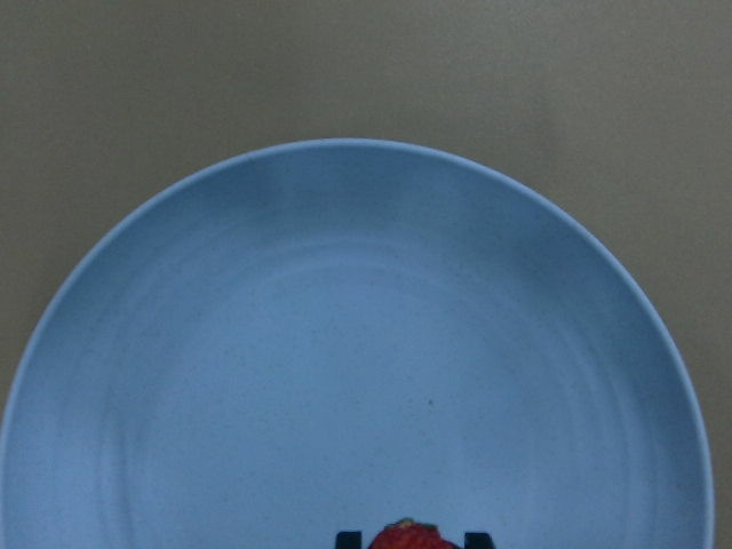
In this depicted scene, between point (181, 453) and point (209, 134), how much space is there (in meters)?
0.12

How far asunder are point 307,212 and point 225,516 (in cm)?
11.4

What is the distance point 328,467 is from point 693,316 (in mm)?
142

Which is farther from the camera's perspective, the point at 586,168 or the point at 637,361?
the point at 586,168

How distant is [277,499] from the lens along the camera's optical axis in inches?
7.53

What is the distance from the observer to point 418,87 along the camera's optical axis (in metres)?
0.20

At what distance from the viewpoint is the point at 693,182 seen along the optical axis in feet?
0.63

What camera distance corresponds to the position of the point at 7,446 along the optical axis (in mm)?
170

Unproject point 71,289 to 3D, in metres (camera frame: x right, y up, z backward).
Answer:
(-0.097, -0.006, -0.173)

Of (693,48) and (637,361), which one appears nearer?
(637,361)

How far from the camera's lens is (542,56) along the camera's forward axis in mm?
197

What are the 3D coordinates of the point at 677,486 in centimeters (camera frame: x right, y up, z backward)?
(10.0, -6.9, -16.9)

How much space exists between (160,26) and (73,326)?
0.12m

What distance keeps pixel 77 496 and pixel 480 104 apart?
0.20 meters

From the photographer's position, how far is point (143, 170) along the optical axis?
0.20 metres

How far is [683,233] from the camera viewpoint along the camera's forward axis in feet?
0.63

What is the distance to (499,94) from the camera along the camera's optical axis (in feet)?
0.65

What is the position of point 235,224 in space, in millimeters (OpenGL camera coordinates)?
(-46, 17, -185)

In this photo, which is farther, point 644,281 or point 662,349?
point 644,281

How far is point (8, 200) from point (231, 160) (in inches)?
3.94

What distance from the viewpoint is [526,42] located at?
19.7 centimetres
